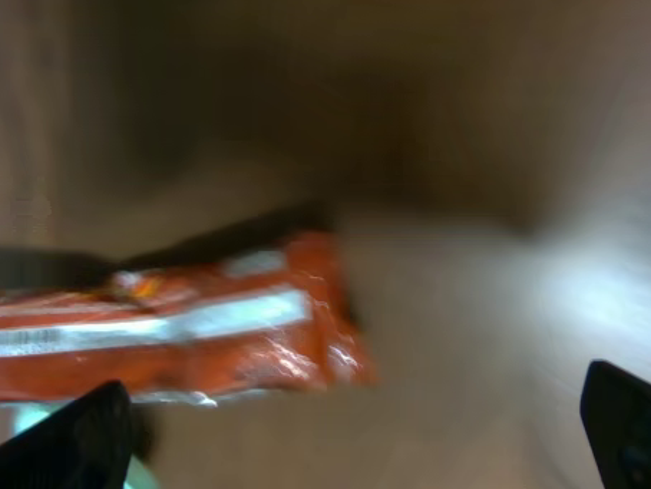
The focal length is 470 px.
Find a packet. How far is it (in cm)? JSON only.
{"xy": [201, 331], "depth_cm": 14.9}
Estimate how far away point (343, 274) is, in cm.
15.5
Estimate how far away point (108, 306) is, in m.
0.163
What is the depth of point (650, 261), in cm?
12.8
